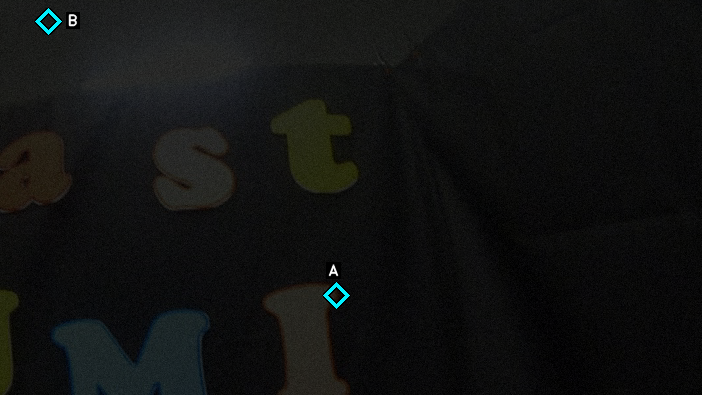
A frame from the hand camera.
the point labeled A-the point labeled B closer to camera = point labeled A
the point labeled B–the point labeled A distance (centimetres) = 260.9
